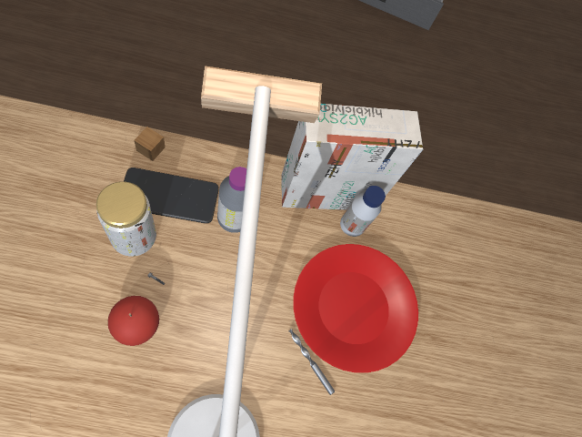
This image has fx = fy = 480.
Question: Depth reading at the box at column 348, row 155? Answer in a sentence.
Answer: The range from the camera to the box at column 348, row 155 is 64.1 cm.

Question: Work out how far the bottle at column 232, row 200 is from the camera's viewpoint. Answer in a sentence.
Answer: The bottle at column 232, row 200 sits 66.6 cm from the camera.

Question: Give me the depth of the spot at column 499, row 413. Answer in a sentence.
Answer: The spot at column 499, row 413 has a depth from the camera of 72.3 cm.

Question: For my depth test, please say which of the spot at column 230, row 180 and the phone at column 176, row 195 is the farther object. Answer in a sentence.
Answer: Comparing the spot at column 230, row 180 with the phone at column 176, row 195, the object at greater depth is the phone at column 176, row 195.

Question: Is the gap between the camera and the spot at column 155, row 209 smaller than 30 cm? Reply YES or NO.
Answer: NO.

